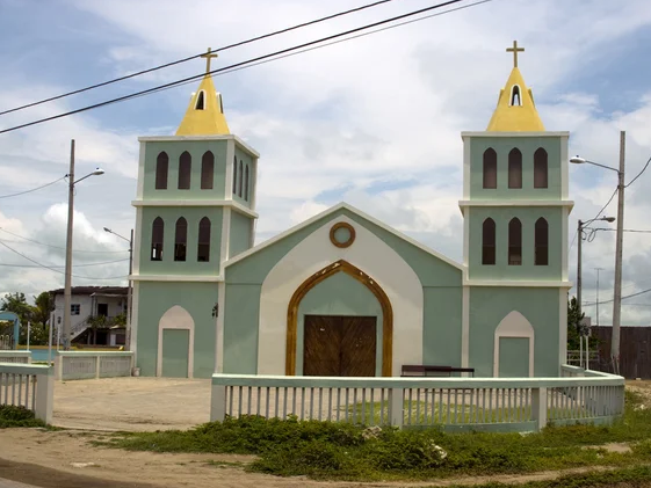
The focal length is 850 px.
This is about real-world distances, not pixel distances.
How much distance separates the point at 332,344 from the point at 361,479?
17.0m

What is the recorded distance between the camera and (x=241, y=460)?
1093 centimetres

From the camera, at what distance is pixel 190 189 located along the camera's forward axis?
94.9 ft

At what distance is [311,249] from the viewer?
27424 millimetres

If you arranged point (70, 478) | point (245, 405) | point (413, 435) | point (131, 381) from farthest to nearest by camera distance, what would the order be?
point (131, 381)
point (245, 405)
point (413, 435)
point (70, 478)

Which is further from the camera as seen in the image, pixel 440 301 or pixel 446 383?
pixel 440 301

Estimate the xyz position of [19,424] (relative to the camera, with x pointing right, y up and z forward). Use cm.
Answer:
(-487, -288, 1353)

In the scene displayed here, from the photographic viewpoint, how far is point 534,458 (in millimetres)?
10950

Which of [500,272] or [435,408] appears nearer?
[435,408]

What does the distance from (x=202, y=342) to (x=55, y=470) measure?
1778 cm

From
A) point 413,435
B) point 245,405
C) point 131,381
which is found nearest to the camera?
point 413,435

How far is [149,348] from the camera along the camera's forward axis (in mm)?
28265

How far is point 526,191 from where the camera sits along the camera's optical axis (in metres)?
27.0

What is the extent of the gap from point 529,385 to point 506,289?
13.2m

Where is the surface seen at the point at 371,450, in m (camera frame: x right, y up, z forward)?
(0.60, -2.67, 10.99)

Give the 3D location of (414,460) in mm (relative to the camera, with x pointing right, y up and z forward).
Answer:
(1114, -2705, 10590)

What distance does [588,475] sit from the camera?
984 centimetres

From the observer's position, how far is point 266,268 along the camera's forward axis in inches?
1090

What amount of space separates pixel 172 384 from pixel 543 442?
48.7 feet

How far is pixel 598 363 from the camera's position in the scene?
109 feet

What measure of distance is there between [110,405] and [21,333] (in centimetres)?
4562

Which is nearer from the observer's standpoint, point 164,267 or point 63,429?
point 63,429

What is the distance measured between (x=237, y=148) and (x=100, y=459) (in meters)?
19.7
